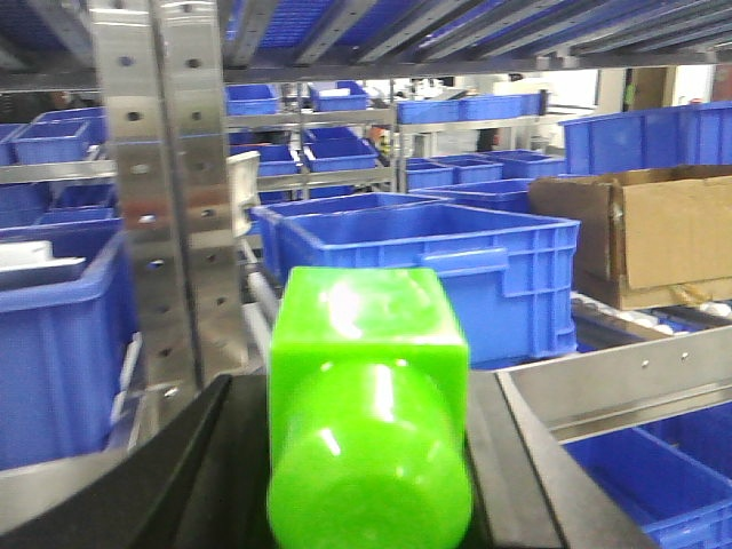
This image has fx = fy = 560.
- What's the distance to the spot at pixel [113, 496] from the camera position in mm? Just the number.
= 74
- Need depth of the green block seen at [366, 343] from the camera. Answer in mm. Just the number.
= 84
- camera to the spot at pixel [554, 460] longer than camera to the spot at pixel [233, 370]? True or false?
= False.
- Give me the range from the camera to the spot at pixel [510, 344]. Answer in mm. Just the number.
= 659
- Please tell me the depth of the spot at pixel [229, 248] as seen from the camera. Answer in mm. Just the number.
= 579
- From the camera's viewpoint, is the spot at pixel [580, 162] closer in than the spot at pixel [209, 431]? True or false?
= False.
